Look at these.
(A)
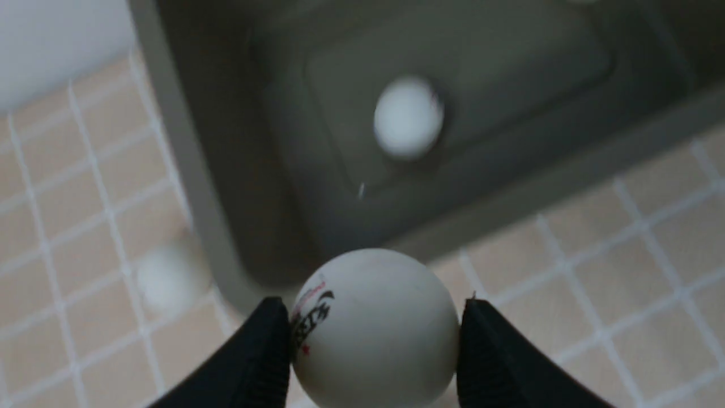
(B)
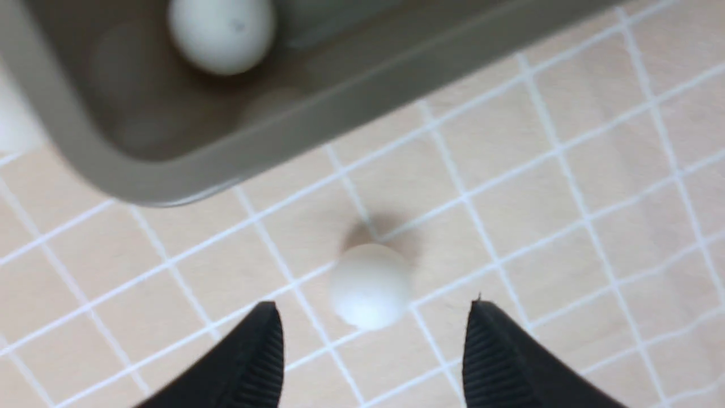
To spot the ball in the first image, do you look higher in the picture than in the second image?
yes
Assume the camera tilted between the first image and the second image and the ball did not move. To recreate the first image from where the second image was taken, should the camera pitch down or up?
down
